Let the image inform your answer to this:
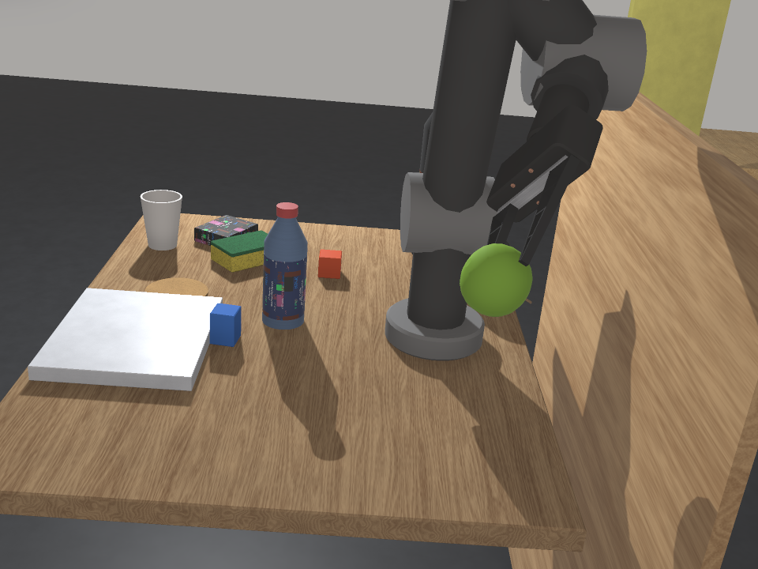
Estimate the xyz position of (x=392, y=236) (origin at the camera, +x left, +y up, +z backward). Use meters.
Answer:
(-0.024, 0.090, -1.605)

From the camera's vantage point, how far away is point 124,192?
380.5 centimetres

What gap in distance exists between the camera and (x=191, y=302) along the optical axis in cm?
124.1

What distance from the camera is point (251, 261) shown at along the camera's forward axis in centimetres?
141.5

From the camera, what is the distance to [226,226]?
1515mm

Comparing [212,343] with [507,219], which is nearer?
[507,219]

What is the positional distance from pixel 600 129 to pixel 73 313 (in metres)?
0.744

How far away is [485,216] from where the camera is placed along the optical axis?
1.117 m

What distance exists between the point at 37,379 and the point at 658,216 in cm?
80.5

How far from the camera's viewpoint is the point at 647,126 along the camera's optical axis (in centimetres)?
115.7

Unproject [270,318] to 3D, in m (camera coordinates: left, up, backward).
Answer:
(0.156, -0.048, -1.227)

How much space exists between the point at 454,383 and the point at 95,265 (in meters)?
2.244

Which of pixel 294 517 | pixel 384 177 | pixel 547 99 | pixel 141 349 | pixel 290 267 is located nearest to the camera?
pixel 294 517

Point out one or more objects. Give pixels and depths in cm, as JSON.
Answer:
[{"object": "cube", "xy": [329, 264], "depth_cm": 139.6}, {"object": "block", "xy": [225, 325], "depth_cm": 115.9}]

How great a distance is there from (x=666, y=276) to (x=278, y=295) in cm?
52.0

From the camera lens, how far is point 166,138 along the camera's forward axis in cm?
465.3

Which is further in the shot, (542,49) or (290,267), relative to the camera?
(290,267)

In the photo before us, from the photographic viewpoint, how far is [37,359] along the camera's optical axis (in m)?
1.063
